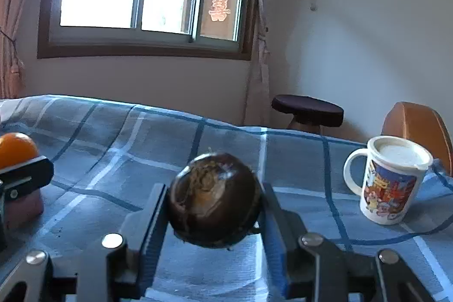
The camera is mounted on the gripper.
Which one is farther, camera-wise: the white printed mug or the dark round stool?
the dark round stool

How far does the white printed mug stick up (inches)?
roughly 4 inches

